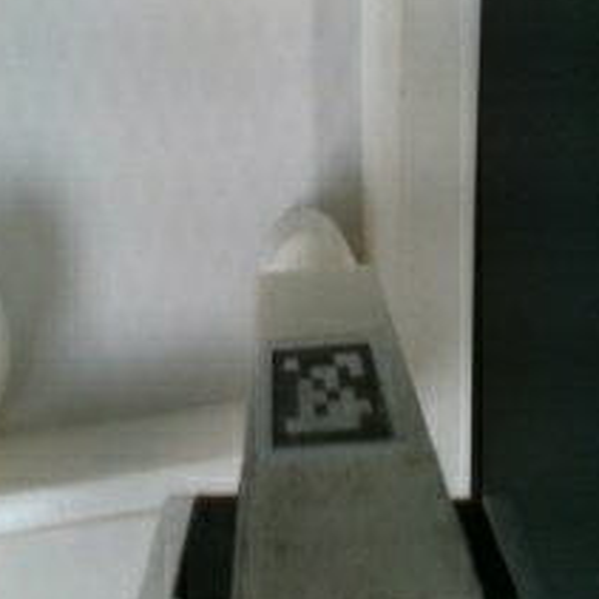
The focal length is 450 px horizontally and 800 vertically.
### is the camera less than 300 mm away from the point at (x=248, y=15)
Yes

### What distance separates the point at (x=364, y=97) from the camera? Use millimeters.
About 139 mm

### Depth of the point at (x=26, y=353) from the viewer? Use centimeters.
About 14.9 cm

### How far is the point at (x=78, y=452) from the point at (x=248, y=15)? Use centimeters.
About 9.2 cm

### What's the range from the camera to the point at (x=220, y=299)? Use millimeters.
About 149 mm

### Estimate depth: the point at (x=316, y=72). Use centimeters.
About 14.0 cm

